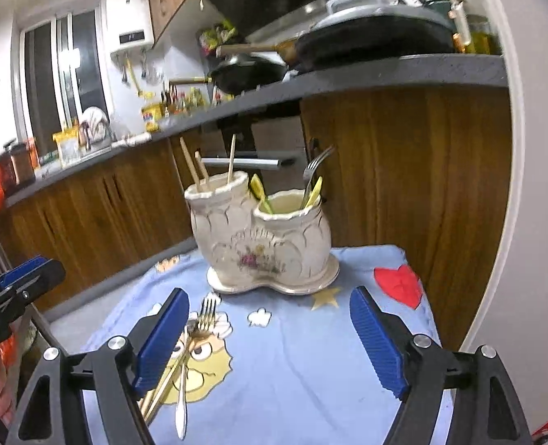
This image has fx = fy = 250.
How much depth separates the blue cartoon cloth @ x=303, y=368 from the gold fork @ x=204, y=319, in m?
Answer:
0.089m
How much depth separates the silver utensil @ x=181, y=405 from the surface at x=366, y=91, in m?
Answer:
0.192m
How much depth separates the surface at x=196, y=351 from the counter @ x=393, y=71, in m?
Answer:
0.046m
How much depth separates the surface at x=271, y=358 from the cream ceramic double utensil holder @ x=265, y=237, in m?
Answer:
0.048m
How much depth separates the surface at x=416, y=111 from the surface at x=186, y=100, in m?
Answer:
1.158m
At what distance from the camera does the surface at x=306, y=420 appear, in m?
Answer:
0.161m
